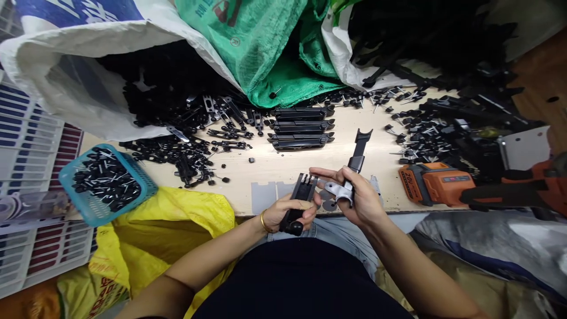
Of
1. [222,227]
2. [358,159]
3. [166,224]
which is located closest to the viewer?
[358,159]

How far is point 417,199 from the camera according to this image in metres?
0.298

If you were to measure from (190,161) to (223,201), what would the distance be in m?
0.172

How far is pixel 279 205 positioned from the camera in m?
0.222

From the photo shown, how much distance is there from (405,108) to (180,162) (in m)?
0.634

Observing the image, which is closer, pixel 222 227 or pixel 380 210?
pixel 380 210

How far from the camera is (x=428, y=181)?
27.2 cm

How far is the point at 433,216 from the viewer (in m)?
0.595

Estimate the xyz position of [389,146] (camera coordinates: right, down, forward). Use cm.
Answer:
(27.2, -5.0, 35.2)

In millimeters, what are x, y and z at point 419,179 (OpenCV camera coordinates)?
(286, 48, 290)

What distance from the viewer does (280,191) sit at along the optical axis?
1.180 ft

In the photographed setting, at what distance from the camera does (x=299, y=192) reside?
0.830ft

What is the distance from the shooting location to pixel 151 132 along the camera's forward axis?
1.256ft

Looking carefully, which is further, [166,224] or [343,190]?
[166,224]

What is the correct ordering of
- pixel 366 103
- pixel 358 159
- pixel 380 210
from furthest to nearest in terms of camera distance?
pixel 366 103 > pixel 358 159 > pixel 380 210

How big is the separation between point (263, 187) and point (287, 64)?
0.487 metres

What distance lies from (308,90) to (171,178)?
0.499 meters

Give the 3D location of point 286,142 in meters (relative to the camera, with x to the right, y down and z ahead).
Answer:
(0.011, -0.065, 0.350)

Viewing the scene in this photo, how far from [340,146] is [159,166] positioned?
0.527 meters

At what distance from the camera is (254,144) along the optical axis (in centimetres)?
39.1

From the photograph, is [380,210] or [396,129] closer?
[380,210]

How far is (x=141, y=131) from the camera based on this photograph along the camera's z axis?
38.3 centimetres

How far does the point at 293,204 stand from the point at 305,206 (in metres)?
0.020
